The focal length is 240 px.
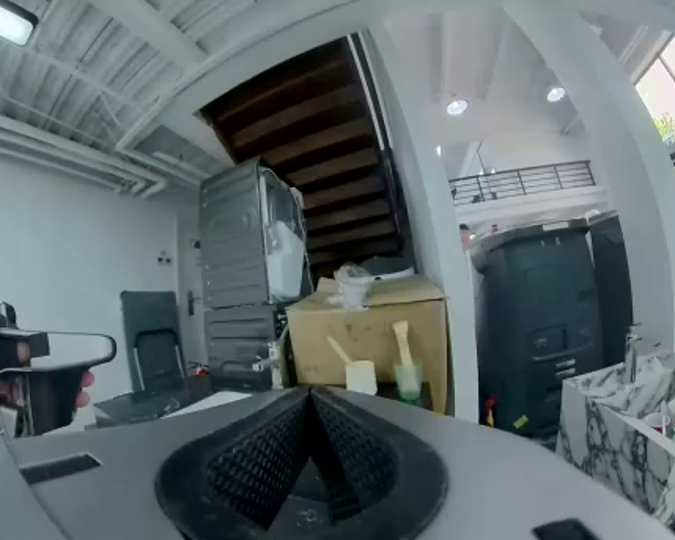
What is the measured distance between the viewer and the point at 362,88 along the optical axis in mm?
1453

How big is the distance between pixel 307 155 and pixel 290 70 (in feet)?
2.252

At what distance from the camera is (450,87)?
3433mm

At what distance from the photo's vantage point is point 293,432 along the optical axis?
8.9 cm

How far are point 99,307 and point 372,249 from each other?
2.838 m

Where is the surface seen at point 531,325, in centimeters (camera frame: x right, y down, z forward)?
(81.1, 23.0, 84.1)

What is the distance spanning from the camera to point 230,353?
1.193 meters

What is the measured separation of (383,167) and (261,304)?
151.3cm

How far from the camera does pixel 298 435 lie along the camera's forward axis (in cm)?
9.3

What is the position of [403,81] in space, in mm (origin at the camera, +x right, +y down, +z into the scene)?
(339, -926, 974)

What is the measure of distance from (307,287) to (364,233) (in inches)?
48.22

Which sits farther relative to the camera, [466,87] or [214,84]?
[466,87]

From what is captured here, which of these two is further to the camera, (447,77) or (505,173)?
(505,173)

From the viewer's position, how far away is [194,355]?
2.519m

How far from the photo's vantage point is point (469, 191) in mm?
4648

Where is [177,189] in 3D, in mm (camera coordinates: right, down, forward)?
(-2048, -1036, 2578)

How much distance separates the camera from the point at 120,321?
1754mm

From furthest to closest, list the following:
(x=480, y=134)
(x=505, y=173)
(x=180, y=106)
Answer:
(x=505, y=173), (x=480, y=134), (x=180, y=106)

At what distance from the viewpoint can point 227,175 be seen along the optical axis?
1279mm

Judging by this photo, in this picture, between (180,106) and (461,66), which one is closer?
(180,106)

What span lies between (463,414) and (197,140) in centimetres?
257.4

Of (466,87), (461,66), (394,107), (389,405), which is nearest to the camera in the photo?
(389,405)

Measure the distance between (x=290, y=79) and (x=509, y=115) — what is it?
453.8 cm
